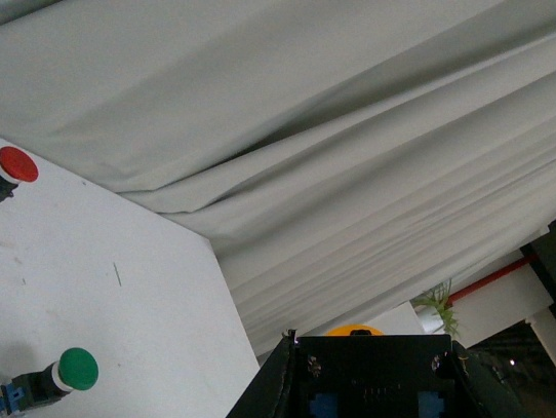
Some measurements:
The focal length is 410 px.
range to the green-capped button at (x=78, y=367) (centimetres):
34
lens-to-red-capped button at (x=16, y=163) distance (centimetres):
39
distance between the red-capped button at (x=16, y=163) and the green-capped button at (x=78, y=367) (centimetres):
21
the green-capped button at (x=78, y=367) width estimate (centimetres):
3
